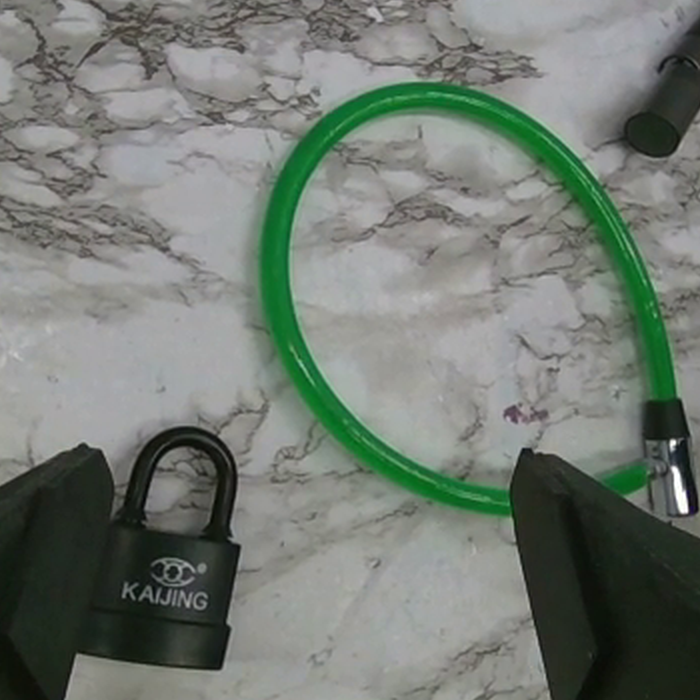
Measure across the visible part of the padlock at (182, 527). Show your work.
Actual size ≈ 8.8 cm
Edge pixels: (149, 662), (207, 430)
Apparent size = √((207 − 149)² + (662 − 430)²) = 239 px
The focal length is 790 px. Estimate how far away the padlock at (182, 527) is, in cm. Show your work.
Distance from the camera = focal length × actual size ÷ apparent size = 790 × 8.8 ÷ 239 = 29.1 cm
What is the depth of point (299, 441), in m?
0.337
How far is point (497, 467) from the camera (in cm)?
37.1
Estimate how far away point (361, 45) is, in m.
0.357
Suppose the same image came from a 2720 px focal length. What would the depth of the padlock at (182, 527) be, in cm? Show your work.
Distance from the camera = focal length × actual size ÷ apparent size = 2720 × 8.8 ÷ 239 = 100.2 cm
